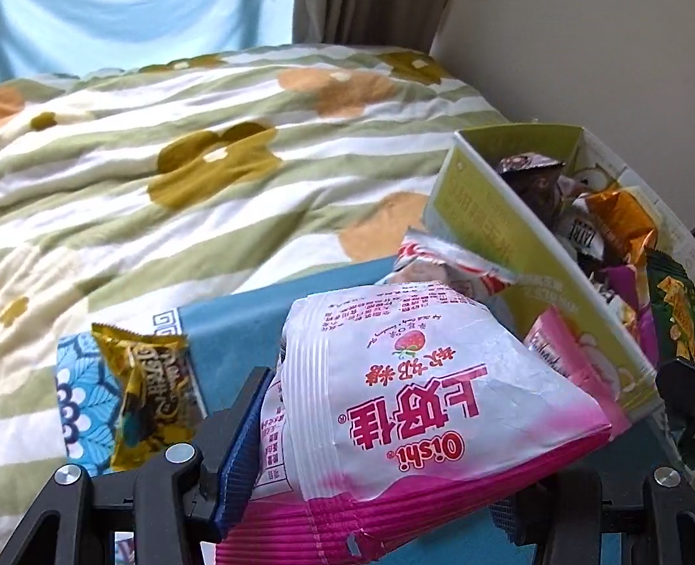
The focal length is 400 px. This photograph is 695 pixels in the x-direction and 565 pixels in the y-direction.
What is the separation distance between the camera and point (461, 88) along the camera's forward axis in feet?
3.373

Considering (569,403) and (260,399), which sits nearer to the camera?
(569,403)

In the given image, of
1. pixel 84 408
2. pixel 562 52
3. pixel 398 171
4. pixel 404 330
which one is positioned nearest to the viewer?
pixel 404 330

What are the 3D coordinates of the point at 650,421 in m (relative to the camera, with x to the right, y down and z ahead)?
(0.313, 0.148, 0.314)

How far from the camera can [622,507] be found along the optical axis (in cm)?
5.8

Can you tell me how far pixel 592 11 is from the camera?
0.716 metres

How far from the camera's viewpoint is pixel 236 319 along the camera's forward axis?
0.336 meters

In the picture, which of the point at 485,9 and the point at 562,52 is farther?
the point at 485,9

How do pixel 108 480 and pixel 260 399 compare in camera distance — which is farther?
pixel 260 399

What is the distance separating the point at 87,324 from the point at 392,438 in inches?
21.46

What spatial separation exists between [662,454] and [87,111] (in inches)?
44.56

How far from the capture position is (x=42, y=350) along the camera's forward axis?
0.448 metres

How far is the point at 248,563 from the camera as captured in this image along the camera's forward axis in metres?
0.076

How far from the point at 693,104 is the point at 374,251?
31.26 inches

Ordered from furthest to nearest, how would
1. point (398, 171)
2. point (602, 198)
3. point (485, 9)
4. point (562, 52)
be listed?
point (485, 9) > point (562, 52) > point (398, 171) > point (602, 198)

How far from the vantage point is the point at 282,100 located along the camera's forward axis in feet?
2.645

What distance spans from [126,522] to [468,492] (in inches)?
2.78

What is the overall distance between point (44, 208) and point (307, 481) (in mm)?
760

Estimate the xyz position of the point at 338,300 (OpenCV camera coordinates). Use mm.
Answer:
(-3, 5, 115)

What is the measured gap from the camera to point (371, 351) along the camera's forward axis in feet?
0.301

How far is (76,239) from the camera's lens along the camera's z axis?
1.798ft

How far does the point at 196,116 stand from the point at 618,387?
0.834 metres

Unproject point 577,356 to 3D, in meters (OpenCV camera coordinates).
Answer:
(0.171, 0.056, 0.263)
